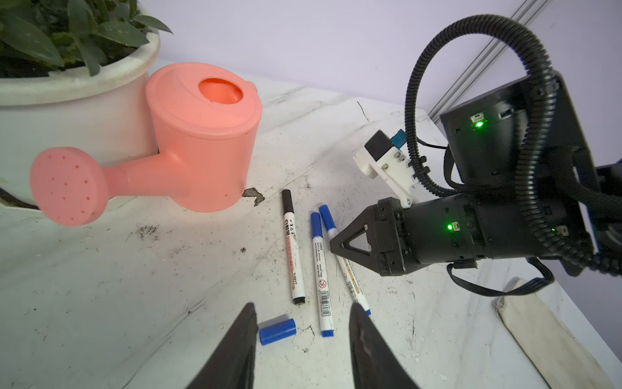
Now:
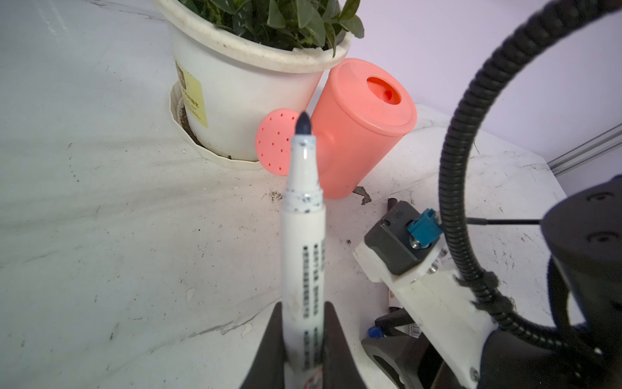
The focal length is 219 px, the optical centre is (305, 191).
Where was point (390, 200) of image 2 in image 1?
[284, 192]
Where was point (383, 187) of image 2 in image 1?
[276, 180]
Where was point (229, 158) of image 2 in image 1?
hidden
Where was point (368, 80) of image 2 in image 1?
[203, 83]
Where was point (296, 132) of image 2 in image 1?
moved
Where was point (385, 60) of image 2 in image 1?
[257, 52]
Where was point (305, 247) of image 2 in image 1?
moved
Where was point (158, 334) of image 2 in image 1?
out of view
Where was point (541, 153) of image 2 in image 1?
[420, 107]
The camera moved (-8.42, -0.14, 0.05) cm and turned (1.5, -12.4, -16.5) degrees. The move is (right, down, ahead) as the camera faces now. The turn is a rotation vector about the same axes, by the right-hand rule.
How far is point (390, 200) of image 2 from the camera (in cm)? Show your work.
Same point in image 1: (284, 192)
Lens distortion: small
Corrected for the turn = (284, 192) rotated by (-1.5, 12.4, 16.5) degrees = (331, 198)
Parallax in x = 331 - 390 = -59 px
Pixels from centre = 331 - 305 = 26 px
Depth = (focal length * move right - pixels from centre * move ahead) / parallax = (219 * (-8.42) - 26 * 0.05) / (-59) = (-1843.98 - 1.3) / (-59) = -1845.28 / (-59) = 31.3 cm
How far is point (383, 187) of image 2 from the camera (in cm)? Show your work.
Same point in image 1: (276, 180)
Lens distortion: small
Corrected for the turn = (276, 180) rotated by (-1.5, 12.4, 16.5) degrees = (326, 185)
Parallax in x = 326 - 383 = -57 px
Pixels from centre = 326 - 305 = 21 px
Depth = (focal length * move right - pixels from centre * move ahead) / parallax = (219 * (-8.42) - 21 * 0.05) / (-57) = (-1843.98 - 1.05) / (-57) = -1845.03 / (-57) = 32.4 cm
